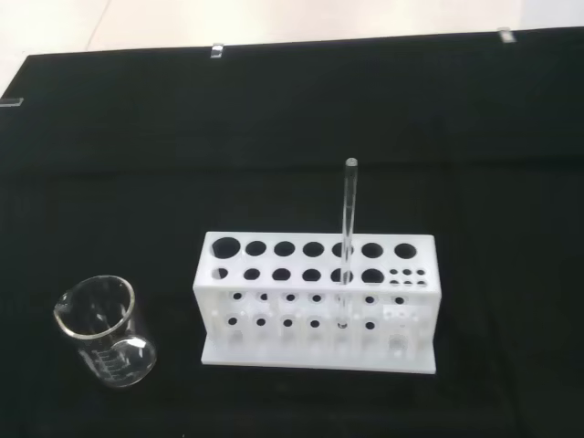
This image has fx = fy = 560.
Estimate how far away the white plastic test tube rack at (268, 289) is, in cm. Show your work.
True size: about 22.7 cm
Edges: (195, 295), (438, 304)
Size in pixels = sqrt((438 - 195)^2 + (304 - 295)^2) = 243 px
Depth = focal length * true size / size in pixels = 560 * 22.7 / 243 = 52.3 cm
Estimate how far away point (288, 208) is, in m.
0.71
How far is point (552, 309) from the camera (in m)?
0.58
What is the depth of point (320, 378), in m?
0.54
